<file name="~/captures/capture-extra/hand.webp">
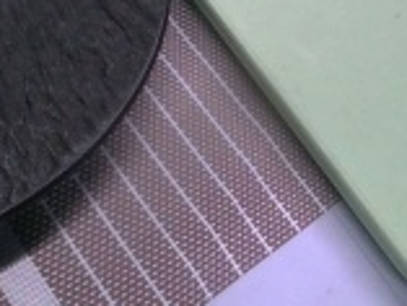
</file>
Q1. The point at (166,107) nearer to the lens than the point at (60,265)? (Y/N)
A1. N

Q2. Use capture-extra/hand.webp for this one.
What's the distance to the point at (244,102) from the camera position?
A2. Its depth is about 202 mm.

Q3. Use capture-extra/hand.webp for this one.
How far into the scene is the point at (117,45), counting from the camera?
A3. About 173 mm.

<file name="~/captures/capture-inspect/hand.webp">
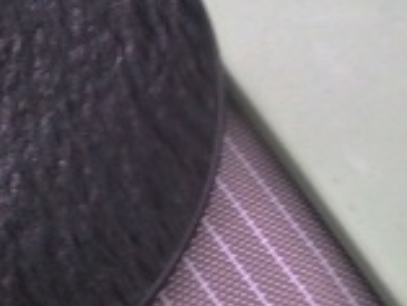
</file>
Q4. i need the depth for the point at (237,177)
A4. Depth: 192 mm.

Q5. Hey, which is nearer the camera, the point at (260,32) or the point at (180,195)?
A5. The point at (180,195), I think.

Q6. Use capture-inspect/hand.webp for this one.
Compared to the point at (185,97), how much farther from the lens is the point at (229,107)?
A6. Around 28 mm deeper.

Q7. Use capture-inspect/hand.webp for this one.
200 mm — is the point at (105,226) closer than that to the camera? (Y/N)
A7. Y

